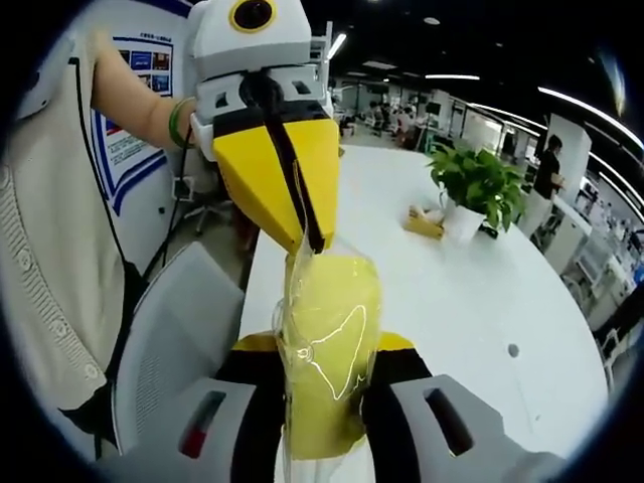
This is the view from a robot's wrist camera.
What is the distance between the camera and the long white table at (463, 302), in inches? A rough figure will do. 17 inches
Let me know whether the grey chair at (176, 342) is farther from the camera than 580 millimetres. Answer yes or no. No
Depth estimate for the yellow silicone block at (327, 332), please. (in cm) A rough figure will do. 7 centimetres
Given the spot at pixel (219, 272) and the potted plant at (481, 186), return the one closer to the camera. The spot at pixel (219, 272)
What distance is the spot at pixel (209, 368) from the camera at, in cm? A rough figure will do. 29 centimetres
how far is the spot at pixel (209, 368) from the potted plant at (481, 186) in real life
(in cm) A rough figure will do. 78 centimetres
